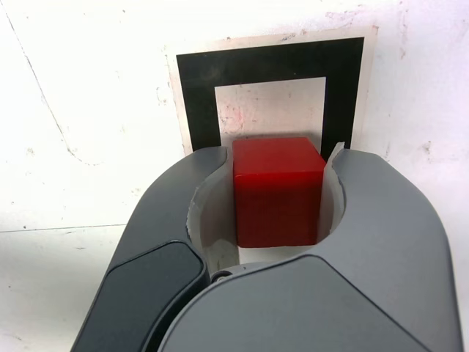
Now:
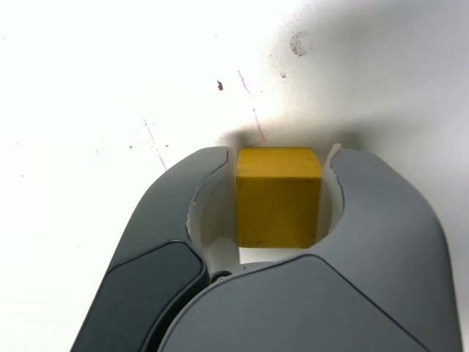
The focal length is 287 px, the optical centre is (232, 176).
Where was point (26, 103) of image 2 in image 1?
out of view
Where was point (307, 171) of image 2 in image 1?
moved
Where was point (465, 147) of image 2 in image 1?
out of view
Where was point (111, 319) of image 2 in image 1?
on the gripper
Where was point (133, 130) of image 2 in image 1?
out of view
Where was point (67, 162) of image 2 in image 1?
out of view
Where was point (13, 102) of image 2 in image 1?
out of view
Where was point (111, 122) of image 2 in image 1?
out of view
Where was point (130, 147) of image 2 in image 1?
out of view
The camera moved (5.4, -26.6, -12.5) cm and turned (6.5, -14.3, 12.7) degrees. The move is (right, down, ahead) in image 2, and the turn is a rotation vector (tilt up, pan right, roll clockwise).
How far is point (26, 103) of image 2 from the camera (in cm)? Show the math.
In image 1: out of view, so can't triangulate
Depth ≈ 15.9 cm
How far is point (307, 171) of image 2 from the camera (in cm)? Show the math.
In image 1: it moved, so can't triangulate
Depth ≈ 11.9 cm
